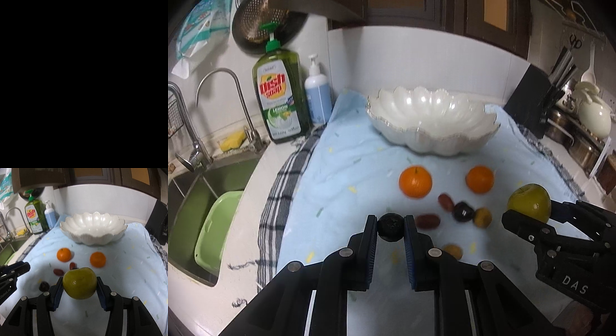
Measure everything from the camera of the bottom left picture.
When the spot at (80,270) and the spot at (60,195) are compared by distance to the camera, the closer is the spot at (80,270).
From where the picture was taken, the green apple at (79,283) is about 8.6 centimeters away.
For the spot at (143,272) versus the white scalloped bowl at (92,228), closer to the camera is the spot at (143,272).
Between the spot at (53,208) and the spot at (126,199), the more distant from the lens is the spot at (53,208).
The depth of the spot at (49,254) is 26.8 centimeters.
